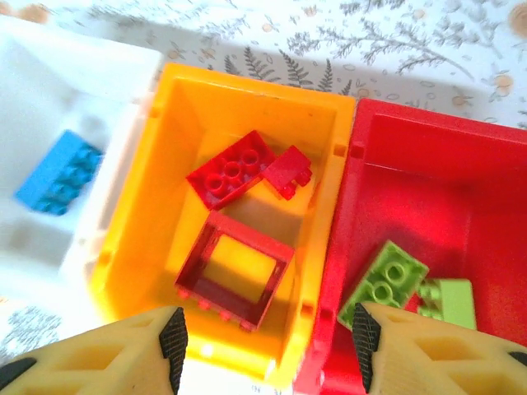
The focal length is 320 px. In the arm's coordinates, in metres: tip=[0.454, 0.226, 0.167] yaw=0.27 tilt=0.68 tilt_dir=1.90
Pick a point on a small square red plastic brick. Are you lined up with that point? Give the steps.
Small square red plastic brick: at (290, 168)
Going straight down, the gripper lands at: (276, 295)
Gap right in the image ≈ 0.011 m
Gap up in the image ≈ 0.086 m
Image right, in the arm's axes = (cos(yaw), sin(yaw)) = (cos(0.27), sin(0.27)) = (0.964, 0.267)
Image up, in the arm's axes = (-sin(yaw), cos(yaw)) = (-0.267, 0.964)
Move = gap right × image right + gap up × image up = 0.011 × (0.964, 0.267) + 0.086 × (-0.267, 0.964) = (-0.012, 0.086) m
Target = tip + move = (0.454, 0.226) + (-0.012, 0.086) = (0.442, 0.312) m
Distance to move = √((-0.012)² + 0.086²) = 0.087 m
Lined up (within 0.02 m)? 0.087 ≥ 0.02, so no
